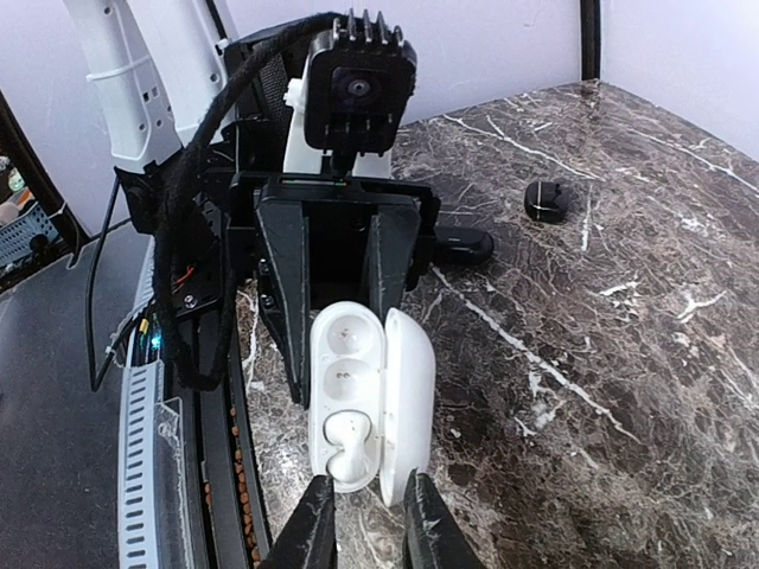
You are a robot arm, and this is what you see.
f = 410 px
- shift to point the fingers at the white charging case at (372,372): right by 0.001 m / up by 0.005 m
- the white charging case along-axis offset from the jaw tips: 0.044 m
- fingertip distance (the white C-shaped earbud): 0.035 m
